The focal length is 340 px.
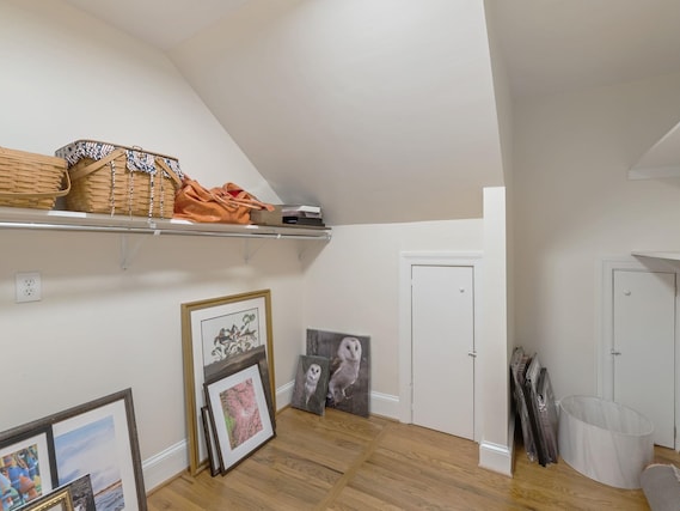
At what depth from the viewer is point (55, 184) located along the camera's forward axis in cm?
129

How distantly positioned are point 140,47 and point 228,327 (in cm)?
168

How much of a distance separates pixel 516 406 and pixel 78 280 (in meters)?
2.60

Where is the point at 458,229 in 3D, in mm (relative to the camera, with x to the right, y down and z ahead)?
(831, -183, 2360)

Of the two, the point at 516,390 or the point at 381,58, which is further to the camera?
the point at 516,390

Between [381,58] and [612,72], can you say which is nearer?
[381,58]

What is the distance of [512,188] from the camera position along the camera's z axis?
248 centimetres

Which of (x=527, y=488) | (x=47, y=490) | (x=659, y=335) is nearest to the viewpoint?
(x=47, y=490)

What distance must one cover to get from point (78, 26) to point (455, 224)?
232 cm

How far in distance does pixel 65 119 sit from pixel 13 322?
911mm

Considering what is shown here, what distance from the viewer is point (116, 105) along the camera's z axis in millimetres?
1789

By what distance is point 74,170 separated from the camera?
56.7 inches

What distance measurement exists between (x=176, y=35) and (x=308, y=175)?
1081mm

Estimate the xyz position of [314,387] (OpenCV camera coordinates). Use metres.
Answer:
(-0.19, 1.05, 2.73)

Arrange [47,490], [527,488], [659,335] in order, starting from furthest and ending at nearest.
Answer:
[659,335] > [527,488] > [47,490]

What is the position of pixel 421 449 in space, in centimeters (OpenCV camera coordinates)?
(53, 126, 221)

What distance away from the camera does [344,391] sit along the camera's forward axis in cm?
273

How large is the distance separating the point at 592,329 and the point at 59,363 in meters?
3.16

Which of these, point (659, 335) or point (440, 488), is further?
point (659, 335)

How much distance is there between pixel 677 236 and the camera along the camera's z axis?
83.7 inches

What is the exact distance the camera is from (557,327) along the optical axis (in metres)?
2.49

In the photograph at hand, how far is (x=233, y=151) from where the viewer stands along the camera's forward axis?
2414 millimetres

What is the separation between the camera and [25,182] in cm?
121
